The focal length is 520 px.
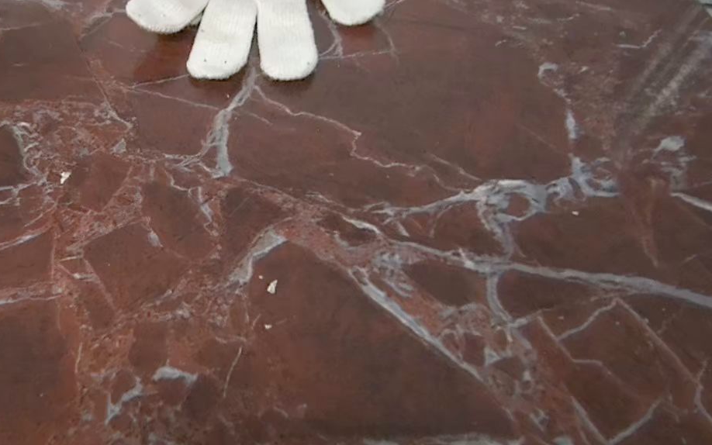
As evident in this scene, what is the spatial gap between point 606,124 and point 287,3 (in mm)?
172

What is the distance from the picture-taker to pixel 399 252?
23.0 cm

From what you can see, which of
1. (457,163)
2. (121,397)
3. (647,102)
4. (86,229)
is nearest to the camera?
(121,397)

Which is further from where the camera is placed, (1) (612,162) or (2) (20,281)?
(1) (612,162)

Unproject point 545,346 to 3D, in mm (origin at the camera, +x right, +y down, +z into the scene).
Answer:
(62, 40, 221)

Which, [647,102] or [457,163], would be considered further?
[647,102]

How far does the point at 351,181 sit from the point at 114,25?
0.163 meters

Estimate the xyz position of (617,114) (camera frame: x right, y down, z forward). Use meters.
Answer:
(0.122, -0.052, 0.313)

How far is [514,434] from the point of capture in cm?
19.9

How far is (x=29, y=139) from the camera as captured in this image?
0.214m

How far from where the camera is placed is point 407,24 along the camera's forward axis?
32.7 cm

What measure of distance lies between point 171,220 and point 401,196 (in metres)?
0.101

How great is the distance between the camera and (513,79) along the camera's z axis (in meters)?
0.314

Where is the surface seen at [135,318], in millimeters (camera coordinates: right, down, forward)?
(-81, 34, 181)

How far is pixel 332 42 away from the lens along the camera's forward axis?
0.997ft

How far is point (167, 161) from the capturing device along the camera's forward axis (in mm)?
227

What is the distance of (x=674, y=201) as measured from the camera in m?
0.282

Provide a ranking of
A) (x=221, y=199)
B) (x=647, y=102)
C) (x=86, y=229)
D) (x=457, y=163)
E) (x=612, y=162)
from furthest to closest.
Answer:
(x=647, y=102) → (x=612, y=162) → (x=457, y=163) → (x=221, y=199) → (x=86, y=229)

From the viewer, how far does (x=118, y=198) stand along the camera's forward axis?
0.208 metres

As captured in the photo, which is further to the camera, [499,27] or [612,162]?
[499,27]

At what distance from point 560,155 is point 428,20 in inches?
4.24

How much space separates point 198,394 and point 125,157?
0.108 m

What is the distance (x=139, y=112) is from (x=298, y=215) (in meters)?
0.094
